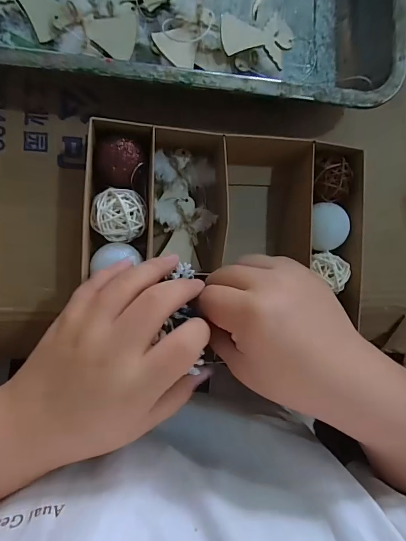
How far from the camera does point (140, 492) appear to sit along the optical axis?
7.99 inches

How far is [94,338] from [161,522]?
0.103 meters

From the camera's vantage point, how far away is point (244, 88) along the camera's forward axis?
25.2 cm

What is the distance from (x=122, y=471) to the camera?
0.216 m

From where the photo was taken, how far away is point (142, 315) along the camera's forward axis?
19.6cm

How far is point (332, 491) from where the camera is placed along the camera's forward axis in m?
0.224

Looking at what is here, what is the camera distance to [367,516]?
210 millimetres

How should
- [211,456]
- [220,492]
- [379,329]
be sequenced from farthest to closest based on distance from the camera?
[379,329], [211,456], [220,492]

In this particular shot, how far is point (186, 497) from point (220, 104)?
286 mm

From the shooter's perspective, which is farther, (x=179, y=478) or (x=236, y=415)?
(x=236, y=415)

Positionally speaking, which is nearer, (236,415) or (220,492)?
(220,492)

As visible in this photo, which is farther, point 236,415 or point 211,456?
point 236,415

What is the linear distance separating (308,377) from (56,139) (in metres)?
0.247

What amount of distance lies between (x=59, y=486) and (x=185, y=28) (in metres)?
0.326

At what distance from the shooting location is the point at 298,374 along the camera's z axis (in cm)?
20.3

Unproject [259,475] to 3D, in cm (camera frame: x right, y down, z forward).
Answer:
(3.6, 13.1, 23.0)

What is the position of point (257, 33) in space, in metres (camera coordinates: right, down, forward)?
(0.044, -0.192, 0.289)

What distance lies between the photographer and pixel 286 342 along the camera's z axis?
19.6 cm

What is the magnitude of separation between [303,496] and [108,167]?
24.8cm

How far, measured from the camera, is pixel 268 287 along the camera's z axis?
0.659 ft

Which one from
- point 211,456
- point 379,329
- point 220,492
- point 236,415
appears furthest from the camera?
point 379,329

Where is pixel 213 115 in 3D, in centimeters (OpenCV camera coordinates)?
(0.9, -13.0, 30.2)

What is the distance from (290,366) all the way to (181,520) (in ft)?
0.331
